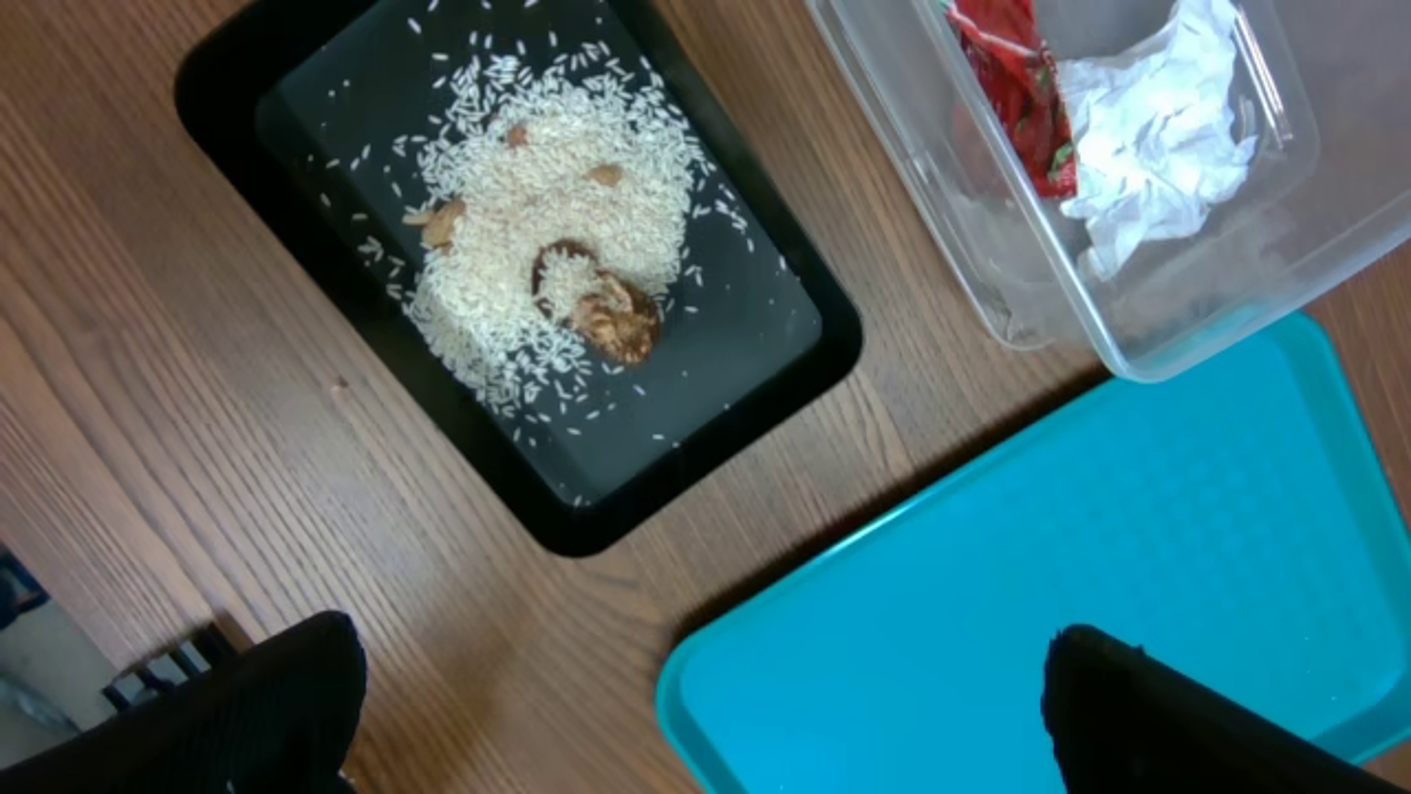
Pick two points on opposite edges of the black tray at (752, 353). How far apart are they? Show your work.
True span ≈ 19.9 cm
Edge pixels: (368, 340), (691, 67)
Span in the image = √((691 − 368)² + (340 − 67)²) = 423 px
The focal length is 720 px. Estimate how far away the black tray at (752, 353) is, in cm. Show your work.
Depth = focal length × true span / span in the image = 720 × 19.9 / 423 = 33.9 cm
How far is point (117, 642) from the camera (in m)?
0.37
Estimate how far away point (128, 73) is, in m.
0.32
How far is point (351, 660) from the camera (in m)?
0.09
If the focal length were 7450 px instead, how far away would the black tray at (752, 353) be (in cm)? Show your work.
Depth = focal length × true span / span in the image = 7450 × 19.9 / 423 = 350.5 cm
